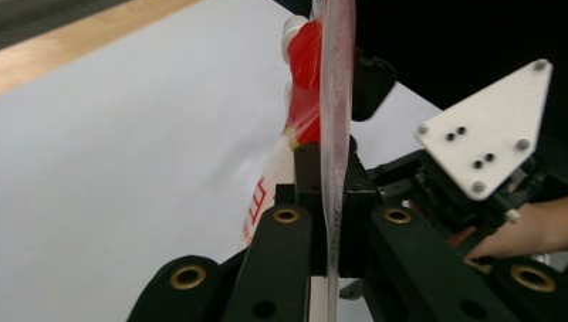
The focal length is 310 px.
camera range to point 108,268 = 27.5 centimetres.
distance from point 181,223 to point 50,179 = 13.1 centimetres.
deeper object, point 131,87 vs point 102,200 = Point 131,87.
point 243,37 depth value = 49.3 centimetres.
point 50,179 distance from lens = 30.1 centimetres.
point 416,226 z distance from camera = 7.0 centimetres.
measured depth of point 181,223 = 31.5 centimetres.
